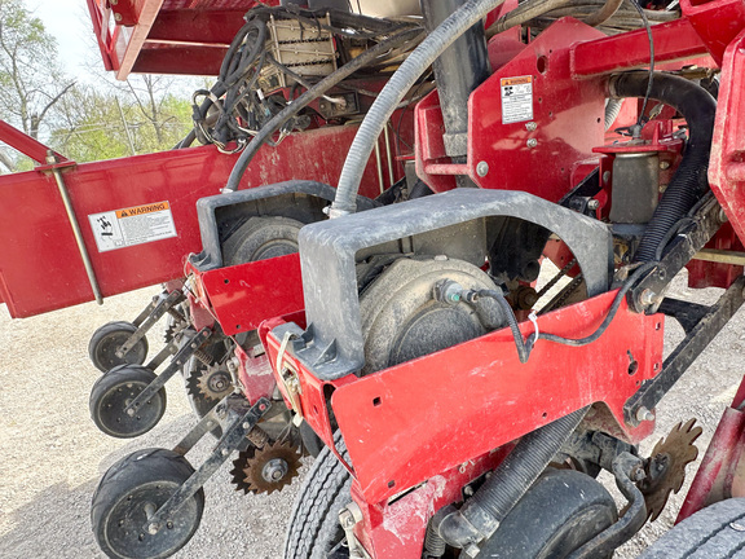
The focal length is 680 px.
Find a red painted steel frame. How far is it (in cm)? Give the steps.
Pixel: (480, 394)
Opposite edges: (325, 436), (658, 343)
Size in pixels = √((658 − 325)² + (436 − 343)²) = 346 px
True size ≈ 54.6 cm
Depth = focal length × true size / size in pixels = 680 × 54.6 / 346 = 107.3 cm
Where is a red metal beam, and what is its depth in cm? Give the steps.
Pixel: (637, 49)
Opposite edges: (572, 62), (700, 38)
Size in pixels = √((700 − 572)² + (62 − 38)²) = 130 px
True size ≈ 26.8 cm
Depth = focal length × true size / size in pixels = 680 × 26.8 / 130 = 140.2 cm
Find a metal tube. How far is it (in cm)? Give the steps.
Pixel: (75, 228)
Opposite edges: (49, 152), (101, 303)
Size in pixels = √((101 − 49)² + (303 − 152)²) = 160 px
True size ≈ 44.4 cm
Depth = focal length × true size / size in pixels = 680 × 44.4 / 160 = 188.7 cm
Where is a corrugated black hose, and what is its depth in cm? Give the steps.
Pixel: (692, 157)
Opposite edges: (655, 258), (673, 75)
Size in pixels = √((673 − 655)² + (258 − 75)²) = 184 px
True size ≈ 35.7 cm
Depth = focal length × true size / size in pixels = 680 × 35.7 / 184 = 131.9 cm
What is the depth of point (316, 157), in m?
2.33
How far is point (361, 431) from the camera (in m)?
1.00
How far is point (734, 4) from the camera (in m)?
1.06
